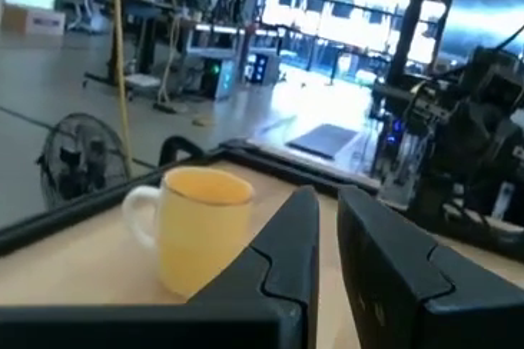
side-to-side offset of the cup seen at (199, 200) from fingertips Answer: left: 8 centimeters
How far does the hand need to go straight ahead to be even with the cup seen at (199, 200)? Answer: 25 centimeters
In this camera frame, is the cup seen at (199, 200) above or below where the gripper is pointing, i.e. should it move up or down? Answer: down
